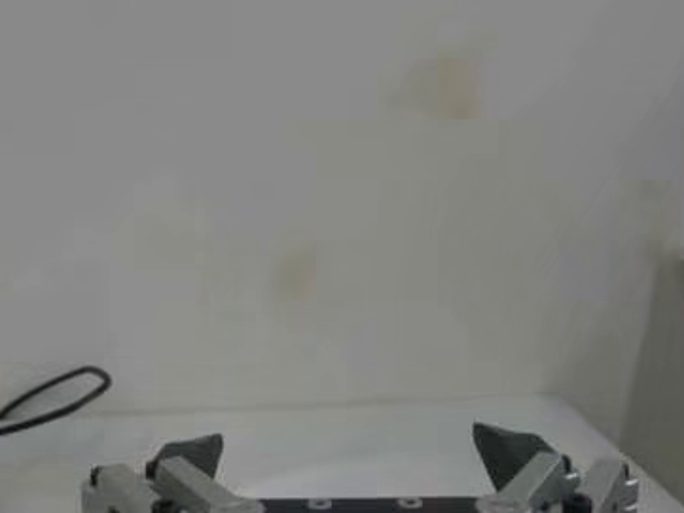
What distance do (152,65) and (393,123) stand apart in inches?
9.45

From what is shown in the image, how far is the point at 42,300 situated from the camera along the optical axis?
2.041 ft

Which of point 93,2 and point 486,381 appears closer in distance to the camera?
point 93,2

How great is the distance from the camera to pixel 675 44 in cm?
64.6

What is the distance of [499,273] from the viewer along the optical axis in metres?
0.65

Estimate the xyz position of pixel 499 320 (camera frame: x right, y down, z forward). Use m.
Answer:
(0.165, 0.068, 0.658)

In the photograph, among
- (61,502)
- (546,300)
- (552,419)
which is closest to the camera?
(61,502)

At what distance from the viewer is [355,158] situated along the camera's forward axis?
63.0cm

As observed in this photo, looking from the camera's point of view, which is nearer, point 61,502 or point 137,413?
point 61,502

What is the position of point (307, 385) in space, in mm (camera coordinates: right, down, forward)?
(-36, 135, 647)

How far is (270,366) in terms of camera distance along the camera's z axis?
0.64 metres

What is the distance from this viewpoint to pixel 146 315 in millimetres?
629

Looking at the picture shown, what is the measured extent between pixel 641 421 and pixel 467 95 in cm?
40.0

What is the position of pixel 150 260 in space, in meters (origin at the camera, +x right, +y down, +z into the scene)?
(-0.193, 0.004, 0.625)

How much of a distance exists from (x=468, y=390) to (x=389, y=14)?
389mm

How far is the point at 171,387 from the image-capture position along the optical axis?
638 mm

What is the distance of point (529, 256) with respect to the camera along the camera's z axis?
2.149 feet

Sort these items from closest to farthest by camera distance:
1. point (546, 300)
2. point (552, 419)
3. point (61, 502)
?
1. point (61, 502)
2. point (552, 419)
3. point (546, 300)

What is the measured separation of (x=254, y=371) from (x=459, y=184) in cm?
28.4

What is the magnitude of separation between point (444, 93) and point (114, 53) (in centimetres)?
32.2

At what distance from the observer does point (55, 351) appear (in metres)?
0.63

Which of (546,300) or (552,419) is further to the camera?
(546,300)

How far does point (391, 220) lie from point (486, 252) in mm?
104
